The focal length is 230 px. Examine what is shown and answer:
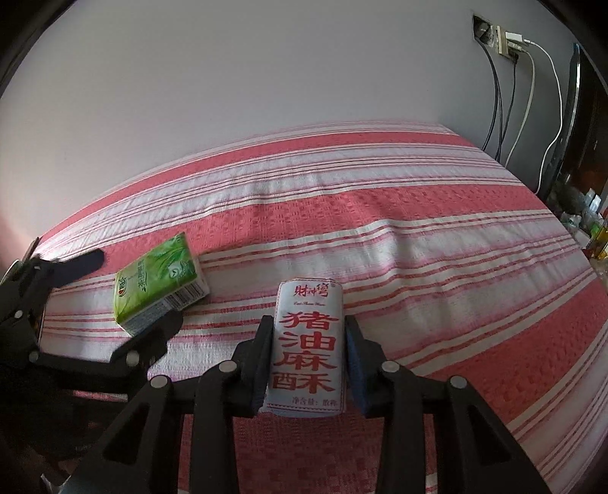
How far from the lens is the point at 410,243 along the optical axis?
6.20 inches

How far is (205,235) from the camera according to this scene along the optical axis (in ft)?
0.63

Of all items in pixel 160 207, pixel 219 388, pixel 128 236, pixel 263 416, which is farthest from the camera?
pixel 160 207

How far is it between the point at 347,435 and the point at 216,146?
1.378ft

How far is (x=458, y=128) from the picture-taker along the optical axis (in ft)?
1.27

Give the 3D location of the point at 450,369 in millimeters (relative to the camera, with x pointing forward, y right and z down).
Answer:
(98, 77, 57)

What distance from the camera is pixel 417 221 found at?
0.566 feet

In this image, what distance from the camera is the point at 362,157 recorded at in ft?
0.83

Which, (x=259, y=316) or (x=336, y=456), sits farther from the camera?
(x=259, y=316)

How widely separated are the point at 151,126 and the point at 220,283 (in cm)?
36.6

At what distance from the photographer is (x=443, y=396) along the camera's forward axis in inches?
2.38

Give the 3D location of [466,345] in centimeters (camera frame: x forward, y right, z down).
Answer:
(10.4, 9.1, 4.8)

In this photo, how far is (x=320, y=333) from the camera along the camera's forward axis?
4.01 inches

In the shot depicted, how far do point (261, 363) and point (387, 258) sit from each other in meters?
0.11

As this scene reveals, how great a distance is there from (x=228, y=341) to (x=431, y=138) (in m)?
0.38

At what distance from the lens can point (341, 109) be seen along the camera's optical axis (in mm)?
351

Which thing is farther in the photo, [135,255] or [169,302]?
[135,255]

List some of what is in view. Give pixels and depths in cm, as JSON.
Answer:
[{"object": "striped bedspread", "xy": [436, 236], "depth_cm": 16.0}, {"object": "white snack packet", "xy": [309, 342], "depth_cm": 10.0}]
